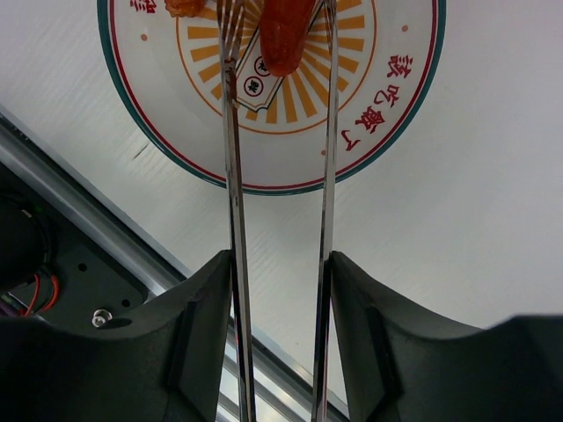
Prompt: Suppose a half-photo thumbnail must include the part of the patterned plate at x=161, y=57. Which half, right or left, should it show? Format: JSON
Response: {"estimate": "left"}

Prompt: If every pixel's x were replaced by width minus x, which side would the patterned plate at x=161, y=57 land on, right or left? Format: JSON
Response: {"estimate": "right"}

